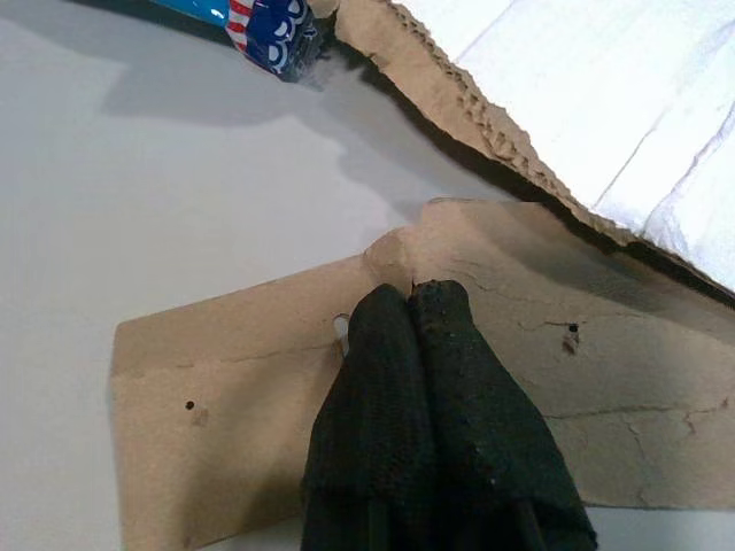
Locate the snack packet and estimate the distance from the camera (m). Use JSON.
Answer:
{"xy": [258, 23], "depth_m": 0.139}

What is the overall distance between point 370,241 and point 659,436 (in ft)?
0.255

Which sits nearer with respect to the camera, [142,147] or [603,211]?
[603,211]

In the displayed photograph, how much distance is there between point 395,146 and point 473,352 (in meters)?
0.087

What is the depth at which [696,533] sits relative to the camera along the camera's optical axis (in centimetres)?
8.5

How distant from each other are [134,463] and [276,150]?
0.094 m

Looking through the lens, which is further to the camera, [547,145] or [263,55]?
[263,55]

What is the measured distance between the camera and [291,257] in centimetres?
12.0

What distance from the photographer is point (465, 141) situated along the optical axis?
0.121 meters

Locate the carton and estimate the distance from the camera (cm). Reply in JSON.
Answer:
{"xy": [643, 103], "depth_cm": 11.6}

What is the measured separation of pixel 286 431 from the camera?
0.094m

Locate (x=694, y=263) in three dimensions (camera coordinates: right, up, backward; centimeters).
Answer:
(6.8, 0.3, -9.6)

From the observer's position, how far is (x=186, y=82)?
163 mm

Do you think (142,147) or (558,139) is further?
(142,147)

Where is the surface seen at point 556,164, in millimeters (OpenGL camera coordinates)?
(44, 27, -108)

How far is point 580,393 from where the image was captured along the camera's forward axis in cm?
9.8

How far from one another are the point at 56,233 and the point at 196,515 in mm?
91

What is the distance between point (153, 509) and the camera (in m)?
0.087

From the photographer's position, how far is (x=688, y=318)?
10.4cm
